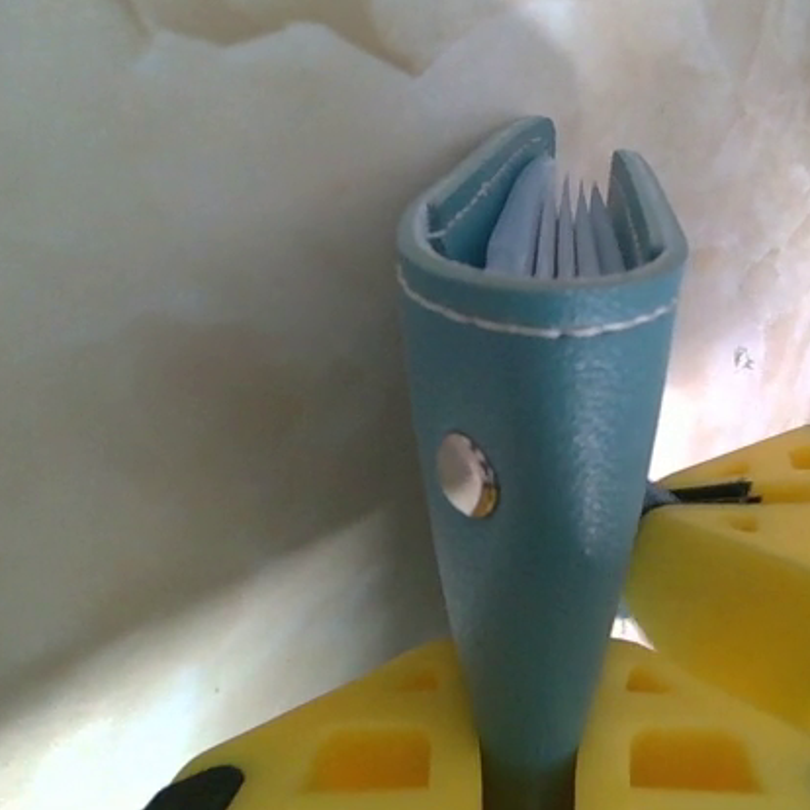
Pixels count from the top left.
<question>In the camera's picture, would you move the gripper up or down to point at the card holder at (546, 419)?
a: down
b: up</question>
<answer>b</answer>
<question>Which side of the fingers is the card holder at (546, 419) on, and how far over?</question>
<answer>right: 0.1 centimetres</answer>
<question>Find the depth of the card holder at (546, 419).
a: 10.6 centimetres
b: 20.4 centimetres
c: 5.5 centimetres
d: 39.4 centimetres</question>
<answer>c</answer>
